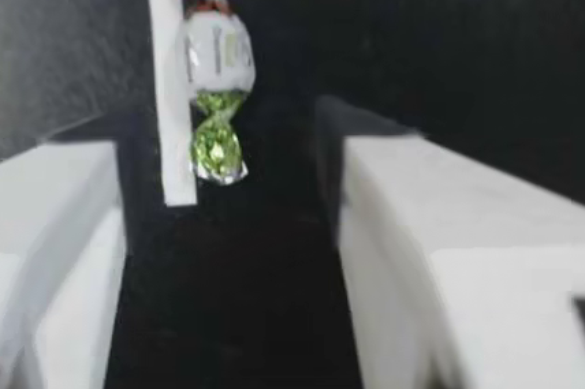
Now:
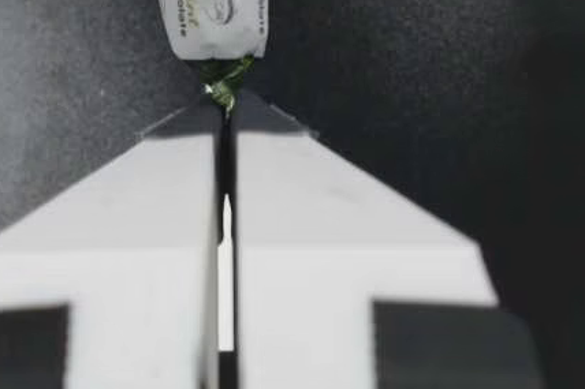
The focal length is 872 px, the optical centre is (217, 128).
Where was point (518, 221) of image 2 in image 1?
out of view
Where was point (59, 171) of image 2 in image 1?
out of view
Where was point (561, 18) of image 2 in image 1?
out of view
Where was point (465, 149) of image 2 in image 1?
out of view
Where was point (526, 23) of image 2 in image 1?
out of view
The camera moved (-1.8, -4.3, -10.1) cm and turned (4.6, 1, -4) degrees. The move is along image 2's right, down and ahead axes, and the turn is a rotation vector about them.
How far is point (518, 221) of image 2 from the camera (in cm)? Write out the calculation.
Match in image 1: out of view, so can't triangulate
Depth ≈ 34.2 cm
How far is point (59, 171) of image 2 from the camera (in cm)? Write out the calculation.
Match in image 1: out of view, so can't triangulate
Depth ≈ 34.5 cm
